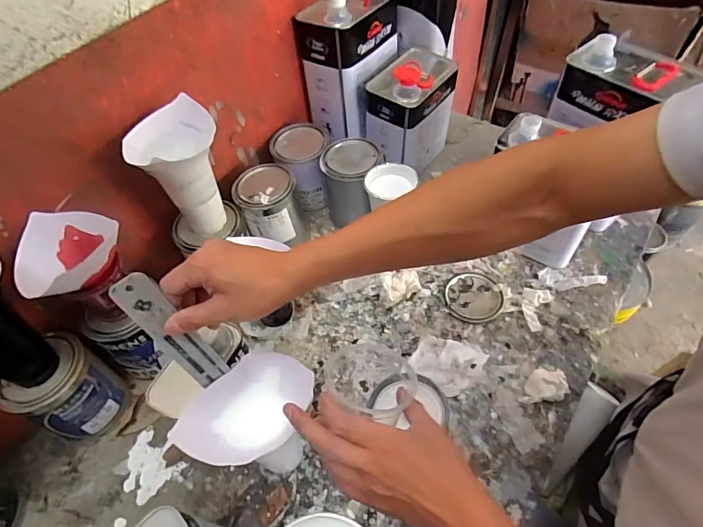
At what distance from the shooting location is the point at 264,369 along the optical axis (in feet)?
1.578

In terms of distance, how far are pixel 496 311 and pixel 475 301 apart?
3.4 centimetres

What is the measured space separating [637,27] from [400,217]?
2.974ft

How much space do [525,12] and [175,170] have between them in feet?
3.166

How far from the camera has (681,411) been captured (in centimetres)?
36.8

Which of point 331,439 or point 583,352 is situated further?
point 583,352

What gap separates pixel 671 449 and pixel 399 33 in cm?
78.3

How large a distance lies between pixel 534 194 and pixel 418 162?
22.43 inches

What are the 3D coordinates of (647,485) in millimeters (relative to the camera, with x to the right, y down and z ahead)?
(259, 194, 387)

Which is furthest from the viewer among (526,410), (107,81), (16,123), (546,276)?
(546,276)

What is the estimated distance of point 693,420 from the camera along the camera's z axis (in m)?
0.342

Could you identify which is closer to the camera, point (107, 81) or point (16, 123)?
point (16, 123)

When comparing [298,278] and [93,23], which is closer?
[298,278]

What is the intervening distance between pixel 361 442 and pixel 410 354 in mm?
295

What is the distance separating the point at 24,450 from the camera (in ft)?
2.046

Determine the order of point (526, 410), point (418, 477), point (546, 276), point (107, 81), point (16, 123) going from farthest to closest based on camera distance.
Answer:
point (546, 276), point (526, 410), point (107, 81), point (16, 123), point (418, 477)

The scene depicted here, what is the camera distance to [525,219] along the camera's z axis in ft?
1.181

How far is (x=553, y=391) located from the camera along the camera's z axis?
1.914 feet

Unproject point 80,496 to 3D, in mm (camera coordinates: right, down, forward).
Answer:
(-358, 307, 583)

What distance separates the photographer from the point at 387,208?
1.261ft

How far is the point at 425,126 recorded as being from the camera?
834 millimetres

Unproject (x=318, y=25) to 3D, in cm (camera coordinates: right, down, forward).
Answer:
(-5.3, -38.9, 72.2)

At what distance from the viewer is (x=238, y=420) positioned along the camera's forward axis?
46.1 centimetres
